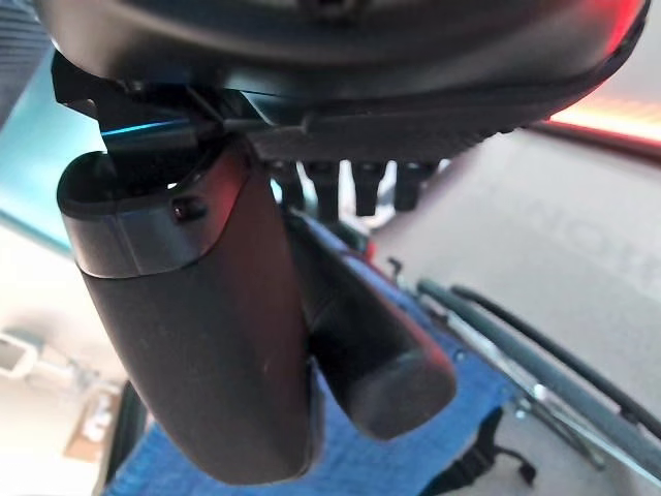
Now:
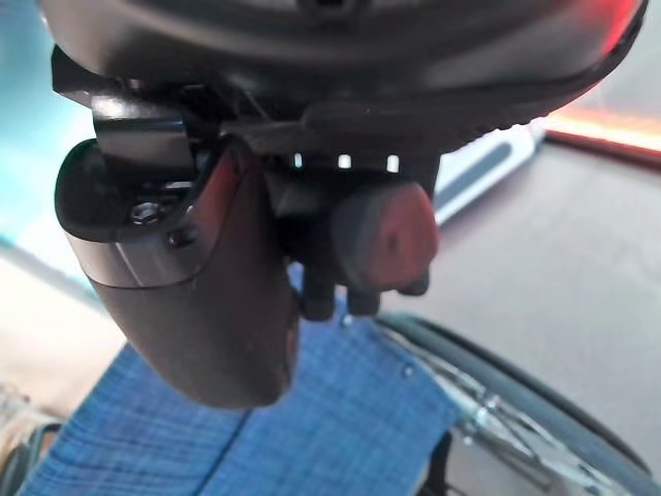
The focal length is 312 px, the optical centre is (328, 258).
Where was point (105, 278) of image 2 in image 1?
on the gripper
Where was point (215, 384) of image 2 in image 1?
on the gripper
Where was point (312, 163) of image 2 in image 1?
moved
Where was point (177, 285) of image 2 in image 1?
on the gripper
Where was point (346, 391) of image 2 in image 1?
hidden
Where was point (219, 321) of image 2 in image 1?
on the gripper
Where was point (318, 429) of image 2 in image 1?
hidden
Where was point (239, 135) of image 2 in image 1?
on the gripper
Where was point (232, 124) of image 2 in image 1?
on the gripper
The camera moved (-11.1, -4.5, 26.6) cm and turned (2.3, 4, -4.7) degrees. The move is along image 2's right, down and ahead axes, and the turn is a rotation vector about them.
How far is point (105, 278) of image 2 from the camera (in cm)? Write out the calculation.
Match in image 1: it moves with the camera, so can't triangulate
Depth by eye ≈ 5.3 cm
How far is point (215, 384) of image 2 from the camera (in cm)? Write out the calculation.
Match in image 1: it moves with the camera, so can't triangulate
Depth by eye ≈ 7.5 cm
